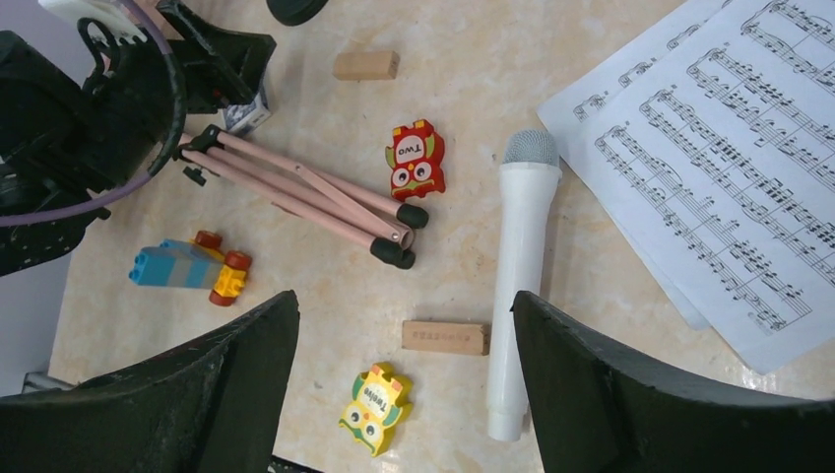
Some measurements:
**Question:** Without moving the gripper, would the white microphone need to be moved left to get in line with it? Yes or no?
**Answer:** Yes

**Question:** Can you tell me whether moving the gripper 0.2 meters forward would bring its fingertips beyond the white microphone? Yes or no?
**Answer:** Yes

